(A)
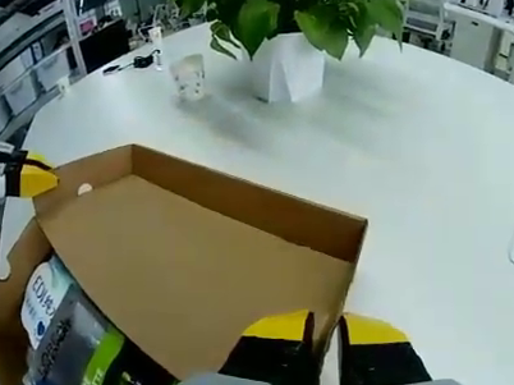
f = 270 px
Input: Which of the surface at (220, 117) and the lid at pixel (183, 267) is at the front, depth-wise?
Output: the lid at pixel (183, 267)
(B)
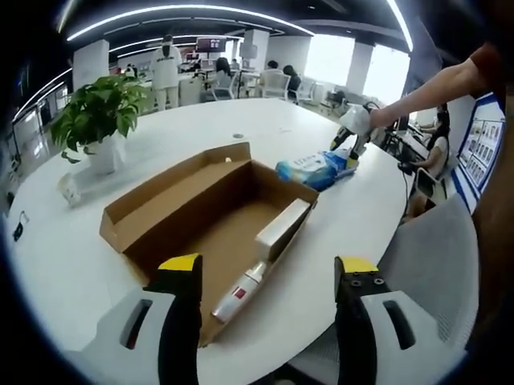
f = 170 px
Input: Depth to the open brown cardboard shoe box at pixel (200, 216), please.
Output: about 277 mm
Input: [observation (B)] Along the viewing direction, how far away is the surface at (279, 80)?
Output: about 2797 mm
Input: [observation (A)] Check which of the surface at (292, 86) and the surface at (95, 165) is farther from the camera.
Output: the surface at (292, 86)
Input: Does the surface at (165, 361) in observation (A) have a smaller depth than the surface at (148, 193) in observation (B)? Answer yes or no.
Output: yes
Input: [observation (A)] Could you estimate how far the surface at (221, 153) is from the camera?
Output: about 373 mm
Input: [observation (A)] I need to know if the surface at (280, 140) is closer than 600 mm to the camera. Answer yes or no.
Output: yes
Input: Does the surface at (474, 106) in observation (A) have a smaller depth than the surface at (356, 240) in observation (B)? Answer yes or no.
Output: no
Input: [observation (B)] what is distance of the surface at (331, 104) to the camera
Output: about 4184 mm
